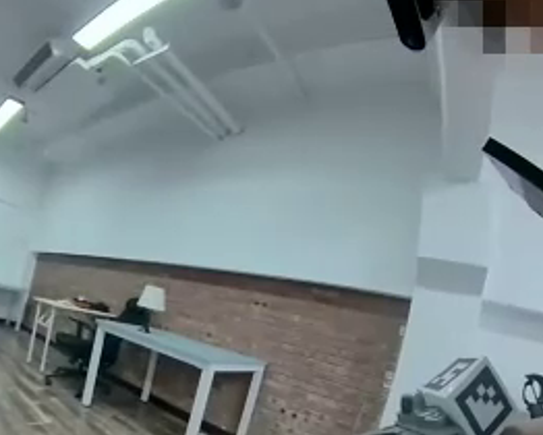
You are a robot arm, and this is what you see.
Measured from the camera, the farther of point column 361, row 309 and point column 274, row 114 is point column 274, row 114.
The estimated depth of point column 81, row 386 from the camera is 2.29 m.
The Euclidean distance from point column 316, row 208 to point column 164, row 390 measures 2.12 m.
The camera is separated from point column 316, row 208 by 2.57 m.
